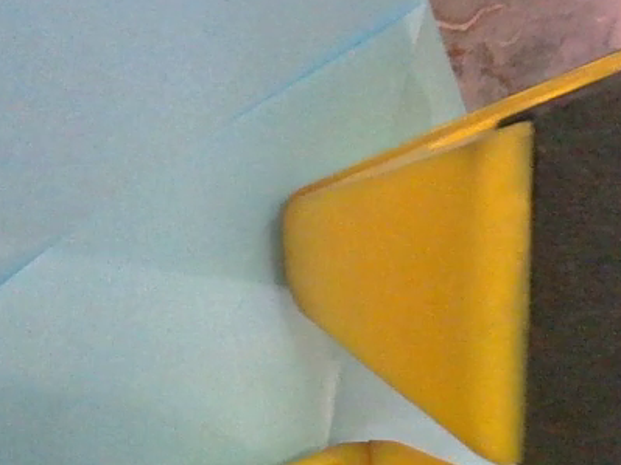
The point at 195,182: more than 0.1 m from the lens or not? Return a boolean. false
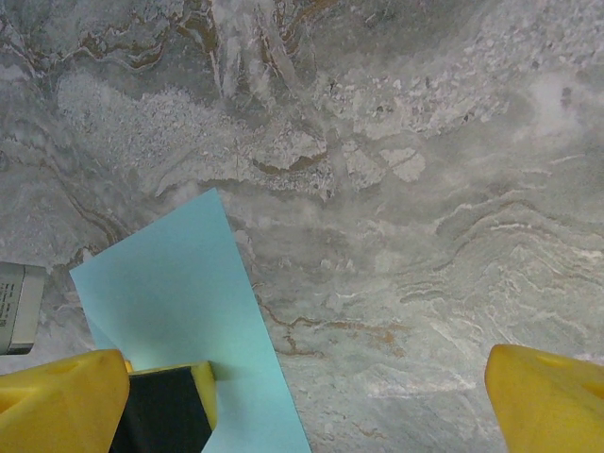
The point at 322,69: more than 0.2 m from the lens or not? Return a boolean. false
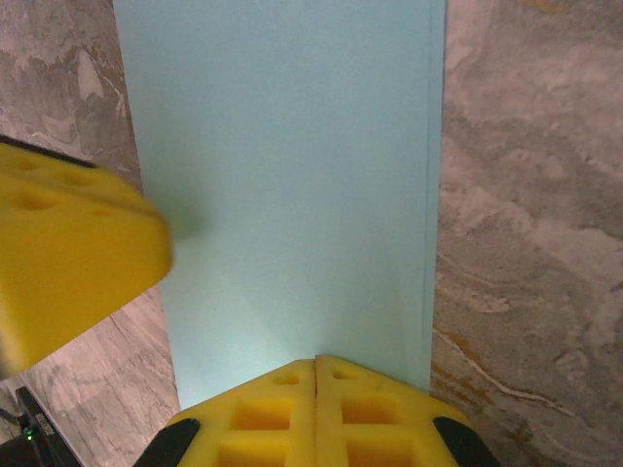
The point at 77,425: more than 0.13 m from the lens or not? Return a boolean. true
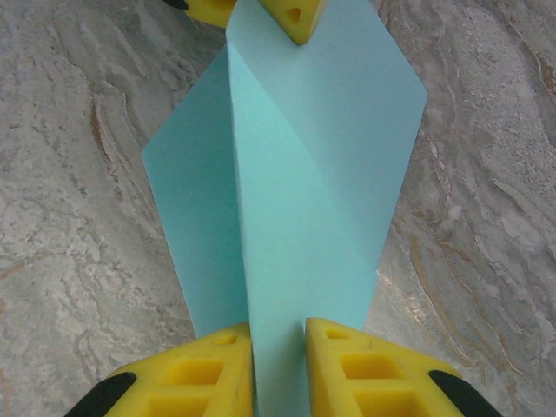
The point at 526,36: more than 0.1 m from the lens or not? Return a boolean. true
